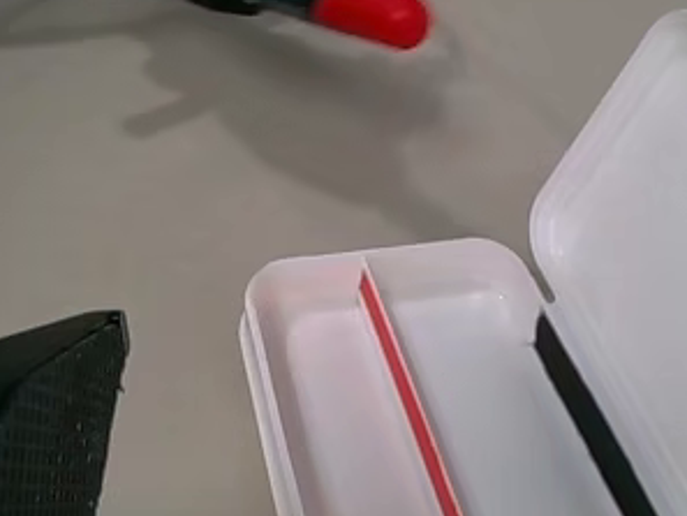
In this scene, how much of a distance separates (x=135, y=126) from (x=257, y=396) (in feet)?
0.473

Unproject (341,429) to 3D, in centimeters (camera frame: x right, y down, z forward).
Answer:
(-0.1, 4.8, 25.5)

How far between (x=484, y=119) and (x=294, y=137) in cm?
7.9

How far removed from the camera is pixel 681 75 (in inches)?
9.50

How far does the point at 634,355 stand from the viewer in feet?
0.818

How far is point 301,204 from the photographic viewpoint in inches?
12.93

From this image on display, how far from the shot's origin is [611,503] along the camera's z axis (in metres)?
0.242

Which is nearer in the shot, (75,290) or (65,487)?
(65,487)

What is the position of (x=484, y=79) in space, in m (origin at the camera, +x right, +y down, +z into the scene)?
(0.061, -0.077, 0.395)

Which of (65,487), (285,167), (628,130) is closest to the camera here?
(65,487)

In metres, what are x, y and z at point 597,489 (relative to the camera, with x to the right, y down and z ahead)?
(0.069, 0.063, 0.245)

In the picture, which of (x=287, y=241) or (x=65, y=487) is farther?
(x=287, y=241)

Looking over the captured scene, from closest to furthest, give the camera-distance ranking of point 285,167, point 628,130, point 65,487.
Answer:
point 65,487, point 628,130, point 285,167

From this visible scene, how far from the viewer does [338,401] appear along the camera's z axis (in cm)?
26.2

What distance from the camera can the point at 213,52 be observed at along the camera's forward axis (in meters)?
0.398

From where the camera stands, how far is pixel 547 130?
1.222 feet

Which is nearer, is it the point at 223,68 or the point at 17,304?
the point at 17,304

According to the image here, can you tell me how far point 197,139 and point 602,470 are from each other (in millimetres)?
194

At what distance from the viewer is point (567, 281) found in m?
0.276

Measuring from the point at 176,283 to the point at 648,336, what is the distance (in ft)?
0.478

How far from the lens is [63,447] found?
0.083 m

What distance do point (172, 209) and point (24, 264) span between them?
53 millimetres

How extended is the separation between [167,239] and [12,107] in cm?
10.0
